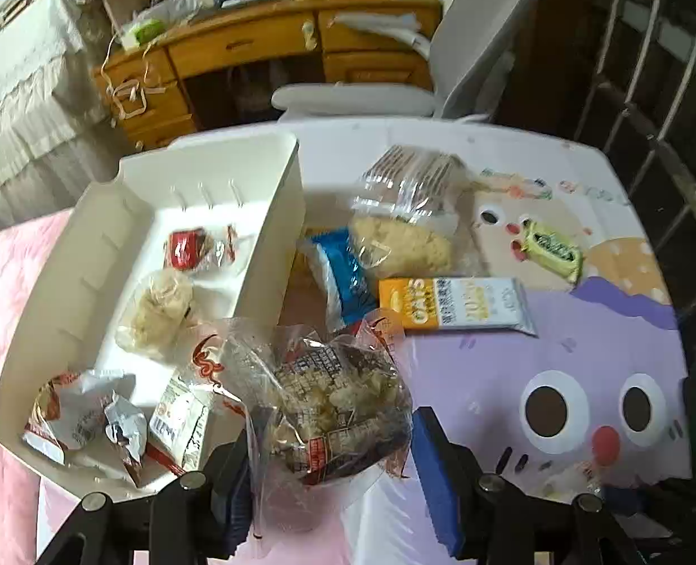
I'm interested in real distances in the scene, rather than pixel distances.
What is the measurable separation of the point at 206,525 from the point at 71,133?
149.2 cm

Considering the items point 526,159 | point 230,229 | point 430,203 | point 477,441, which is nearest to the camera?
point 477,441

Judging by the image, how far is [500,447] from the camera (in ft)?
0.69

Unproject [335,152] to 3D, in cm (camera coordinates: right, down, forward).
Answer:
(-1.4, -15.8, 40.0)

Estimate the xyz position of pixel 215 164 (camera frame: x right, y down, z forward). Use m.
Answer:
(-0.131, -0.122, 0.319)

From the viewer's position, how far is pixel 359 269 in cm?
26.9

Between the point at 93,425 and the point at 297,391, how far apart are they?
249 mm

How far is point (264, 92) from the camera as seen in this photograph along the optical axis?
1.32 meters

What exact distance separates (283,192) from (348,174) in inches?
5.50

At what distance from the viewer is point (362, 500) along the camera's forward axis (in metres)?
0.20

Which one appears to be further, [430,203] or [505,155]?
[505,155]

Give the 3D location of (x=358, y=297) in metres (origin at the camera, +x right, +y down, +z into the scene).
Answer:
(0.008, 0.011, 0.265)

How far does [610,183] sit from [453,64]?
354mm

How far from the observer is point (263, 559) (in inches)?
7.11

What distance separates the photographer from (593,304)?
0.27 m

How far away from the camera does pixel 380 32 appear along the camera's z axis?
0.78 m

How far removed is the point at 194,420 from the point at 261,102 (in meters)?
1.41

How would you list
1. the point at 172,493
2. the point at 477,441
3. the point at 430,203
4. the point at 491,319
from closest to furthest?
the point at 172,493 < the point at 477,441 < the point at 491,319 < the point at 430,203

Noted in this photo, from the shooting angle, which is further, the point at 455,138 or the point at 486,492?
the point at 455,138

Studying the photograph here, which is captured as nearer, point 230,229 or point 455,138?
point 230,229

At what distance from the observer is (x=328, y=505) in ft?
0.66

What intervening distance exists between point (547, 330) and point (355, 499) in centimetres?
20.4

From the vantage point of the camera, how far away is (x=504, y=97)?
2.364 feet
